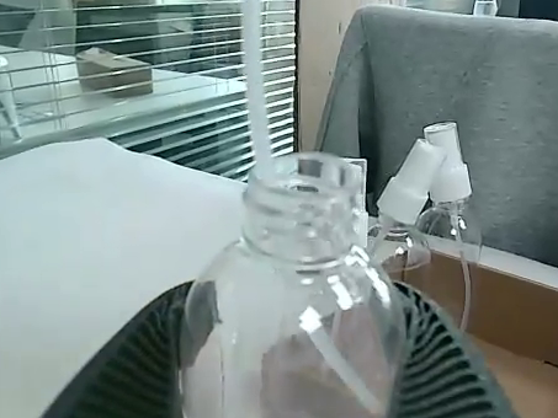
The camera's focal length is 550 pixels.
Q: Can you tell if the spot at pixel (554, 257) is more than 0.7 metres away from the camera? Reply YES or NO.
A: NO
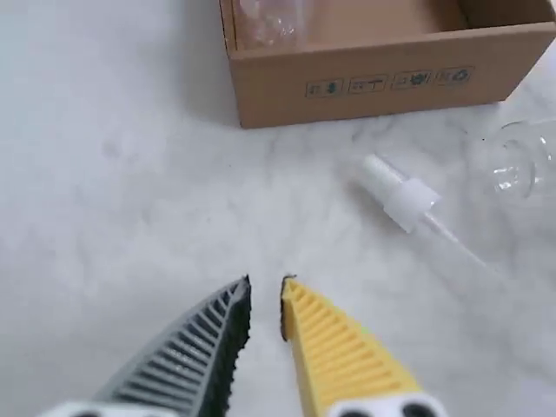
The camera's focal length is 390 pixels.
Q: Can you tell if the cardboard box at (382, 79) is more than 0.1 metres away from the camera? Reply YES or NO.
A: YES
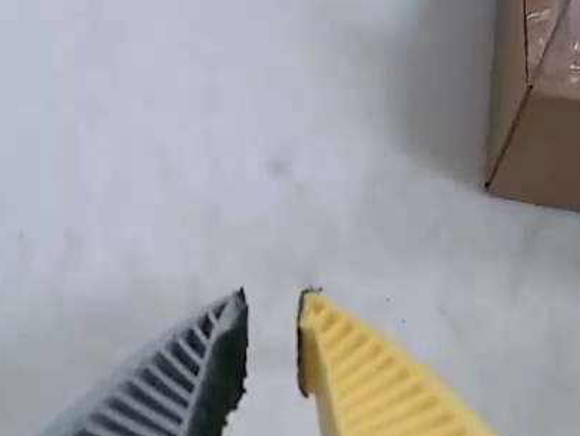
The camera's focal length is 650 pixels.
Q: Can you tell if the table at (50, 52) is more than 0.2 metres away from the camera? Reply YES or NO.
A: YES
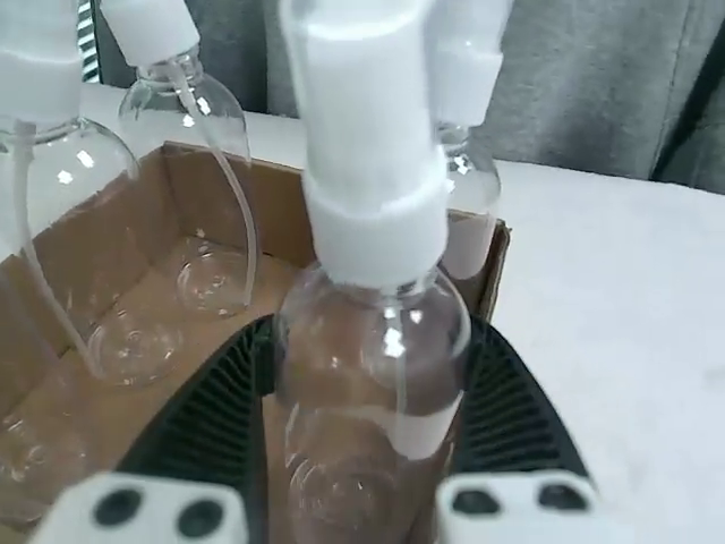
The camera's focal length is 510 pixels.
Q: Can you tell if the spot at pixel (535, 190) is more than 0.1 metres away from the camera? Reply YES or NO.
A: YES
